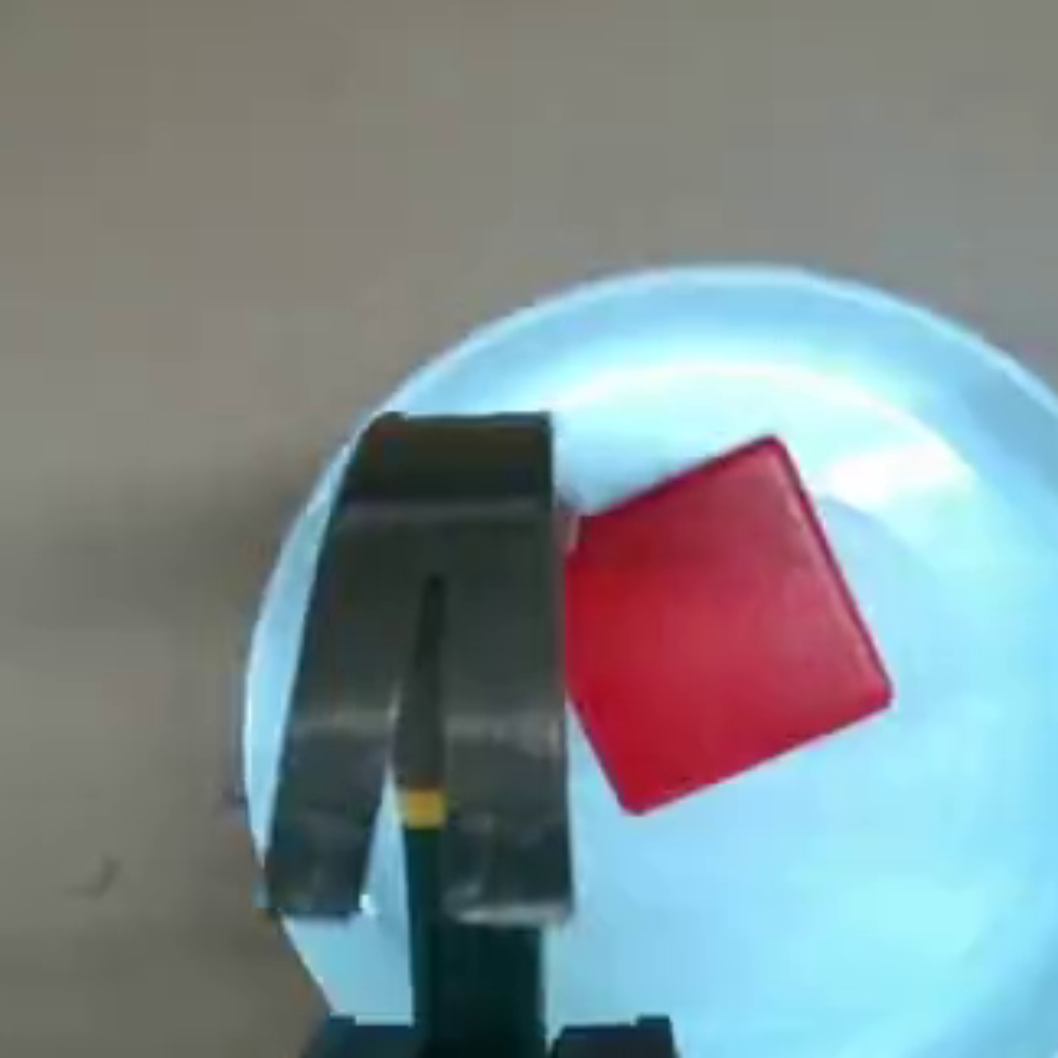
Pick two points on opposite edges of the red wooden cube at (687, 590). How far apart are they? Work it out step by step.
True size ≈ 4.9 cm
Opposite edges: (644, 491), (763, 763)
Size in the image = sqrt((763 - 644)^2 + (763 - 491)^2) = 297 px
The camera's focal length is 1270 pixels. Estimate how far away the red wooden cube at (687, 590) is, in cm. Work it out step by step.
Distance = focal length * true size / size in the image = 1270 * 4.9 / 297 = 21.0 cm
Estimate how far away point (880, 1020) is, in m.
0.27
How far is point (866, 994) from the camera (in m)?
0.27
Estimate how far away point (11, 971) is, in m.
0.28
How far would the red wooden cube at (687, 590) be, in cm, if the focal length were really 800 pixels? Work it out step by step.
Distance = focal length * true size / size in the image = 800 * 4.9 / 297 = 13.2 cm
